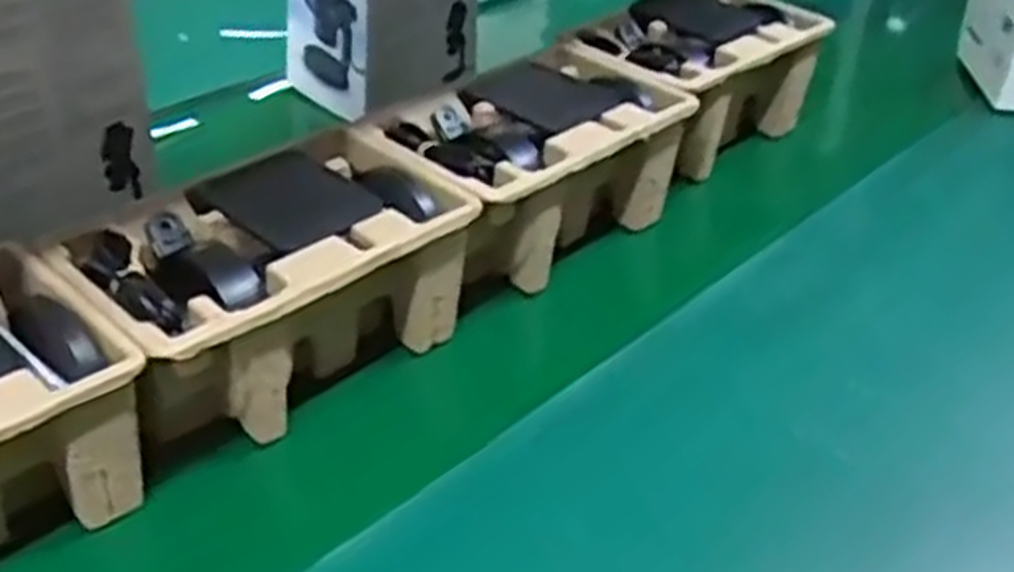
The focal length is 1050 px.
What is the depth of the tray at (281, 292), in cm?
66.0
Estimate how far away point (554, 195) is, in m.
0.76
